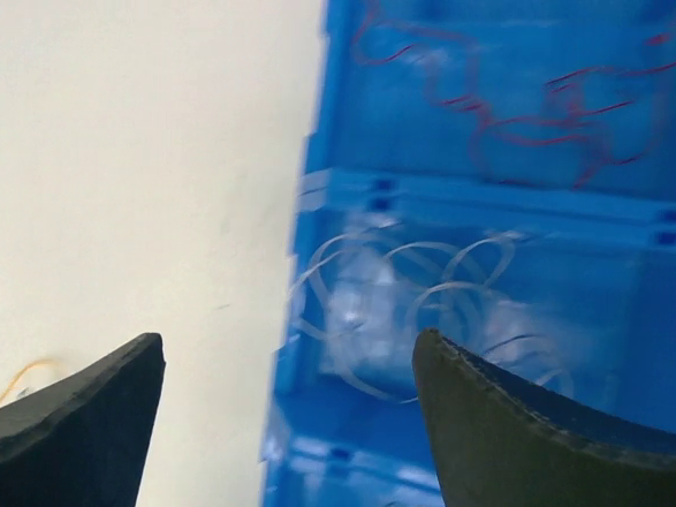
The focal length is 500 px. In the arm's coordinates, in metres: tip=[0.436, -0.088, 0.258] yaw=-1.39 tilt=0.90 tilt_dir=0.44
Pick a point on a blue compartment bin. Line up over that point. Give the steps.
Blue compartment bin: pixel (601, 305)
Where the gripper would land: (387, 296)
Error right in the image ≈ 0.143 m
Error up in the image ≈ -0.004 m
Image right, in the arm's axes = (cos(yaw), sin(yaw)) = (cos(-1.39), sin(-1.39)) = (0.180, -0.984)
Image up, in the arm's axes = (-sin(yaw), cos(yaw)) = (0.984, 0.180)
Move = error right × image right + error up × image up = 0.143 × (0.180, -0.984) + (-0.004) × (0.984, 0.180) = (0.022, -0.141) m
Goal = tip + move = (0.436, -0.088) + (0.022, -0.141) = (0.458, -0.229) m
Length of the move = √(0.022² + (-0.141)²) = 0.143 m
Lined up before the move (within 0.02 m)? 0.143 ≥ 0.02, so no
